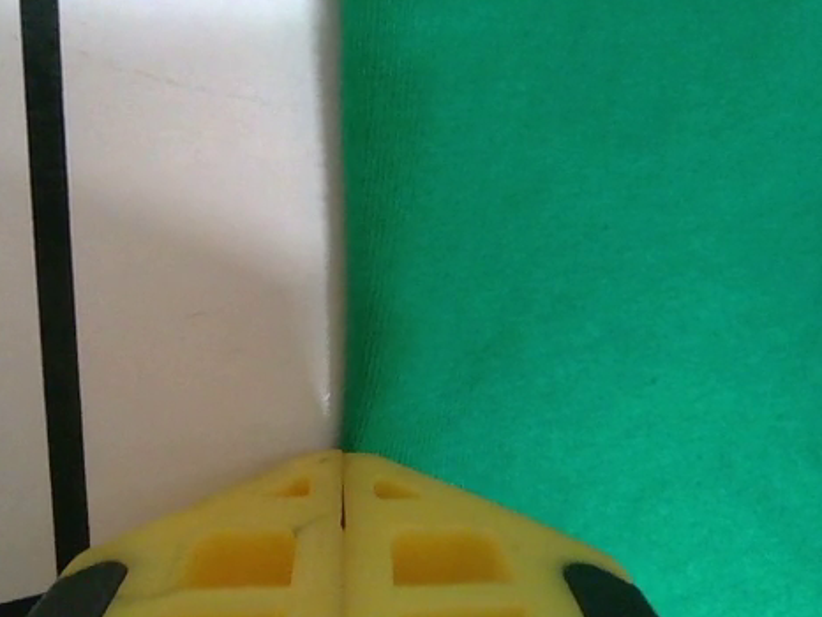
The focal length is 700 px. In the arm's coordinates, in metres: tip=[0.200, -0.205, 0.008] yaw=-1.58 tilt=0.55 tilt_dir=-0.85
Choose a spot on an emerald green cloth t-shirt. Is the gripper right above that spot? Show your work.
Emerald green cloth t-shirt: pixel (618, 18)
Where the gripper would land: (335, 487)
Offset right in the image ≈ 0.044 m
Offset up in the image ≈ 0.064 m
Image right, in the arm's axes = (cos(yaw), sin(yaw)) = (cos(-1.58), sin(-1.58)) = (-0.009, -1.000)
Image up, in the arm's axes = (-sin(yaw), cos(yaw)) = (1.000, -0.009)
Move = offset right * image right + offset up * image up = 0.044 * (-0.009, -1.000) + 0.064 * (1.000, -0.009) = (0.064, -0.045) m
New position = tip + move = (0.200, -0.205) + (0.064, -0.045) = (0.264, -0.250) m
Length of the move = sqrt(0.064^2 + (-0.045)^2) = 0.078 m
Lined up (within 0.02 m)? 0.078 >= 0.02, so no
